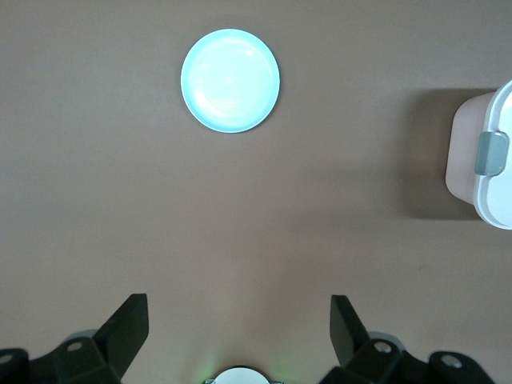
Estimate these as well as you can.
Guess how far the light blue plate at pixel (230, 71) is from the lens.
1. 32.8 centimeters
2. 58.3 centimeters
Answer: 2
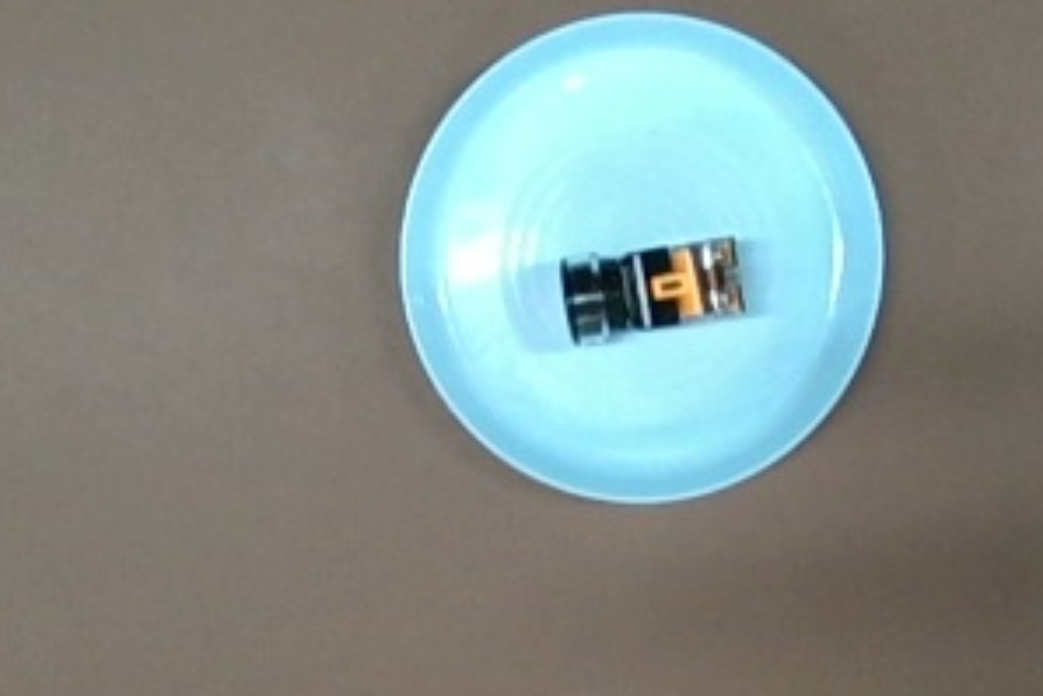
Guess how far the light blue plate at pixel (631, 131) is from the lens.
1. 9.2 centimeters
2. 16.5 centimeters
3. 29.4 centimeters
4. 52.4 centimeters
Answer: 4
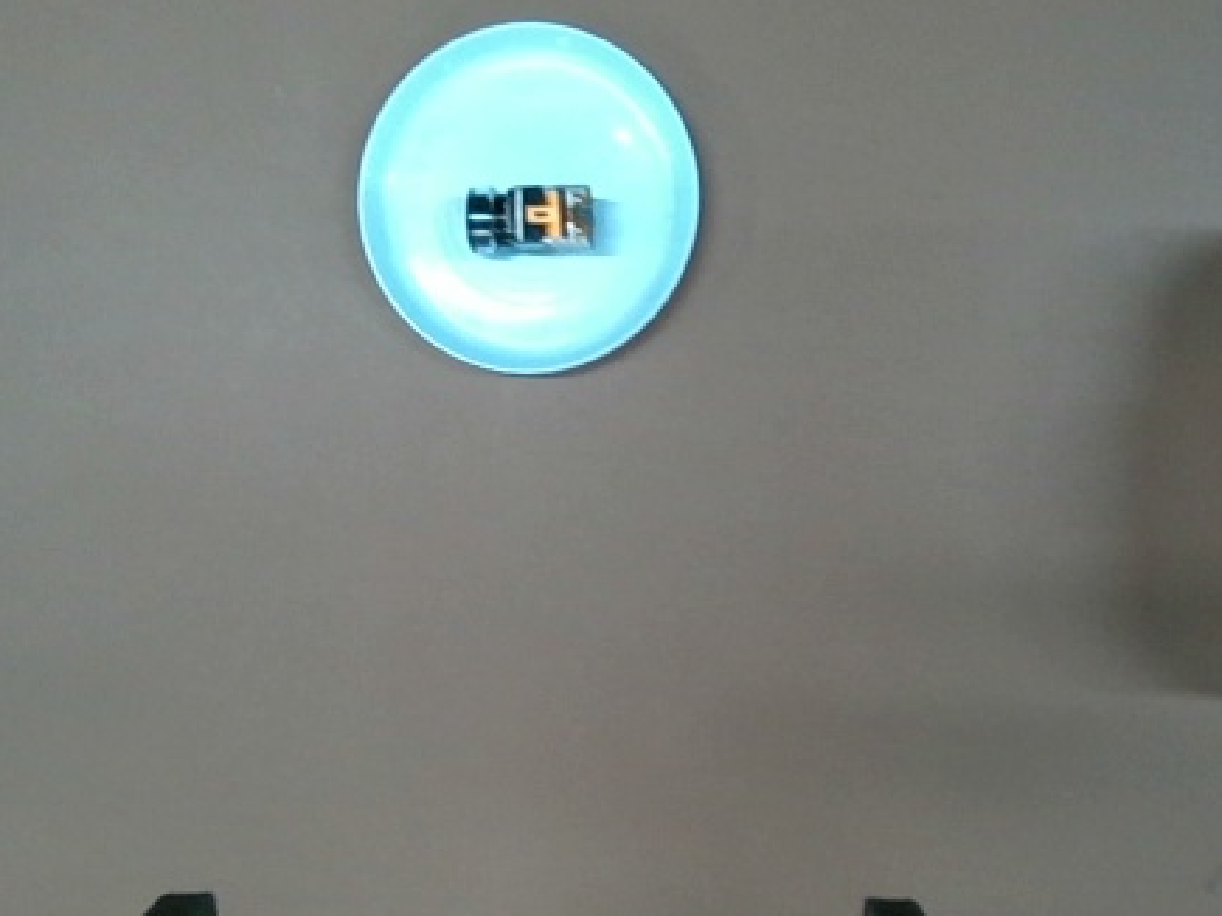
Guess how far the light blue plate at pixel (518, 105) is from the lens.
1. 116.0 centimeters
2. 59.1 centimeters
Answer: 2
